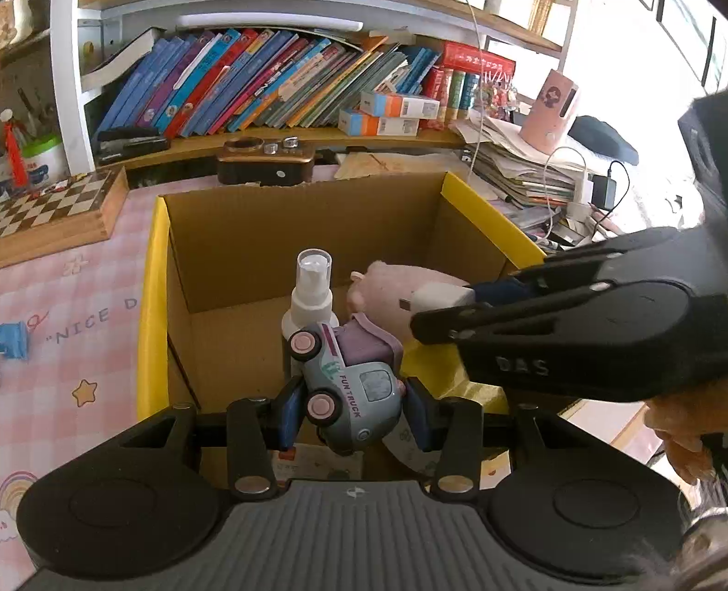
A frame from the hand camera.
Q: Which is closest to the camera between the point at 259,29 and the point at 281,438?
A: The point at 281,438.
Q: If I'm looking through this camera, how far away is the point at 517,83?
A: 70.6cm.
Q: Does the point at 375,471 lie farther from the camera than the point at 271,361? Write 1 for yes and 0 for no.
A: 0
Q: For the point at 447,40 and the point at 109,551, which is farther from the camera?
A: The point at 447,40.
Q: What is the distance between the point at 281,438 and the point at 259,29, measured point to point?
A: 60.3cm.
